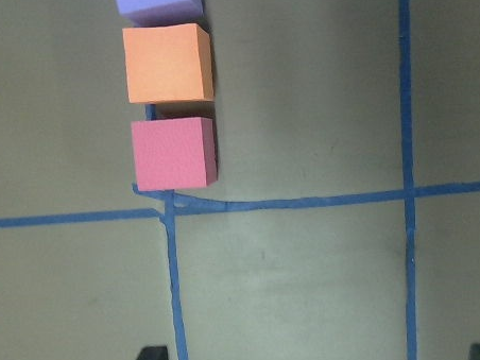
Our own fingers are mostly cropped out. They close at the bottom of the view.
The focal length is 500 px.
<question>Please state the horizontal and vertical adjustment that aligns the gripper's axis with the orange block. Don't use digits.</question>
<answer>left by twelve centimetres; up by thirteen centimetres</answer>
<question>What is the depth gap between the gripper fingertips and the orange block, along the approach direction only? Don't use digits.</question>
<answer>twenty-nine centimetres</answer>
